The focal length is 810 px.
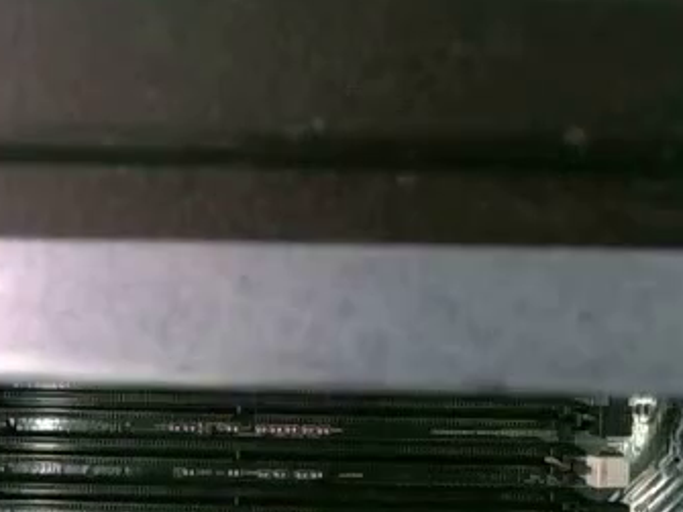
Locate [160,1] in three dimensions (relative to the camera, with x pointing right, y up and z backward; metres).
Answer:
(-0.008, 0.011, -0.036)

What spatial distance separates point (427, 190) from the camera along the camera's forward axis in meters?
0.036

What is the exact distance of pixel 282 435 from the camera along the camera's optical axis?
181 mm

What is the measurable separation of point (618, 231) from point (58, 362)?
2.6cm

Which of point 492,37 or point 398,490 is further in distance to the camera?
point 398,490

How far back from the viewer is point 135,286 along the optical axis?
3.6 cm

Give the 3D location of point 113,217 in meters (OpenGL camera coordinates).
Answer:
(-0.010, 0.002, -0.036)

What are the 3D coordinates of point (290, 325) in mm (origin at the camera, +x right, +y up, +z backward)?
(-2, -3, -36)

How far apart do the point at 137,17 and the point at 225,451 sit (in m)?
0.156

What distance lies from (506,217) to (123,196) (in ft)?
0.056

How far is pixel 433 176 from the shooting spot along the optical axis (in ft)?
0.120

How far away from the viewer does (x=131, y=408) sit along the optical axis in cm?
18.2

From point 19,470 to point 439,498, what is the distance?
0.312 feet

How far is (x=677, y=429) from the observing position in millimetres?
182

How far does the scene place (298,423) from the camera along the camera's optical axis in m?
0.181

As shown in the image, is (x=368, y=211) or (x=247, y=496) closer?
(x=368, y=211)

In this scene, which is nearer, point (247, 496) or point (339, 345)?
point (339, 345)

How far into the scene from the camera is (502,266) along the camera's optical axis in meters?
0.036

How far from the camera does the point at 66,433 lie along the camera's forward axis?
0.181 m

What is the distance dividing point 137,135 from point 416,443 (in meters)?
0.154
